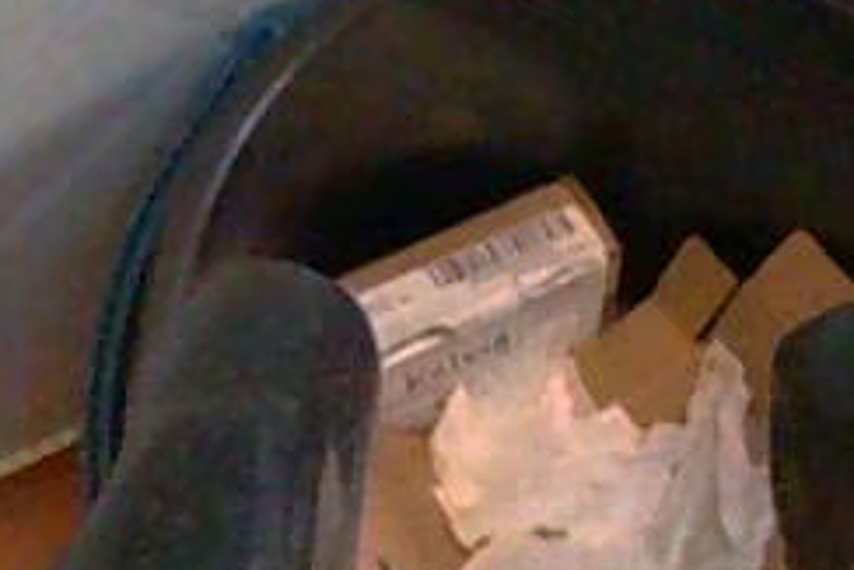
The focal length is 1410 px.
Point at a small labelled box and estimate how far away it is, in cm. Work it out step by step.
Pixel: (481, 274)
Endpoints: (452, 227), (508, 351)
Apparent size = √((508 − 452)² + (351 − 227)²) = 136 px
Physical size ≈ 4.8 cm
Distance from the camera = focal length × physical size / apparent size = 1410 × 4.8 / 136 = 49.8 cm
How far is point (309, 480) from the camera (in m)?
0.07
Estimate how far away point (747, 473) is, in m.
0.49
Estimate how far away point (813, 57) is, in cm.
44.4
